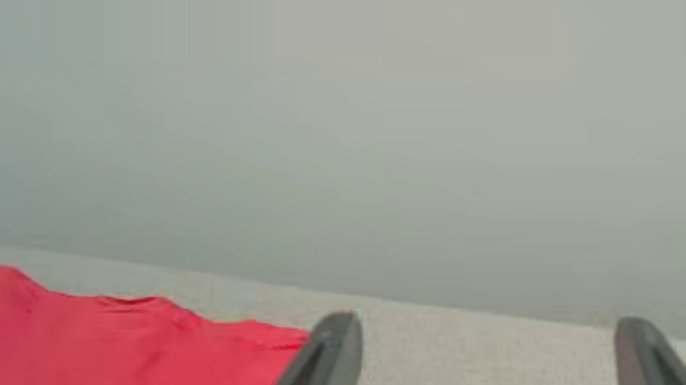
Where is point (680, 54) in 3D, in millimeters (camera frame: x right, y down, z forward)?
(275, -116, 507)

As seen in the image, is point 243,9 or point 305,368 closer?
point 305,368

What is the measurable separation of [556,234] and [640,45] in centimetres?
19.6

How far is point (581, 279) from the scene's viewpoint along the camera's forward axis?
2.074 ft

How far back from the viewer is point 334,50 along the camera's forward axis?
604mm

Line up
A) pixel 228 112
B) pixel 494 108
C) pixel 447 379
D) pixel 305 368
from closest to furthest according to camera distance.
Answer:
pixel 305 368
pixel 447 379
pixel 494 108
pixel 228 112

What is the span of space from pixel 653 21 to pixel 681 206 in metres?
0.175

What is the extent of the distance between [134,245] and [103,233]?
0.038m

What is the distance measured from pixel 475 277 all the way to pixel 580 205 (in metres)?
0.141

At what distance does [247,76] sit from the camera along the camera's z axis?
64.3 cm

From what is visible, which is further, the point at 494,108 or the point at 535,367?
the point at 494,108

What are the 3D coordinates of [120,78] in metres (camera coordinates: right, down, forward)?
(-0.212, -0.107, 0.690)

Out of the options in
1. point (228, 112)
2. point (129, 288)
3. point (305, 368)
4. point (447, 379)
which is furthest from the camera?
point (228, 112)

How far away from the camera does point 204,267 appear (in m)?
0.778

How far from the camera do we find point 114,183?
2.490ft

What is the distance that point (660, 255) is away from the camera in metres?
0.592

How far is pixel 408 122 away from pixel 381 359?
271 millimetres

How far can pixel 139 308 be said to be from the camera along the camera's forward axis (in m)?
0.452

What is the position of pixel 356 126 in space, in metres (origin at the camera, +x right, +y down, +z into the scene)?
(0.014, -0.061, 0.631)

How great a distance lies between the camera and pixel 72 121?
2.411 feet

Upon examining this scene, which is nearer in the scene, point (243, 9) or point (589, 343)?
point (589, 343)

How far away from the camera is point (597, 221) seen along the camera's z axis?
0.598 metres

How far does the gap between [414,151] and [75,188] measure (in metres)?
0.394
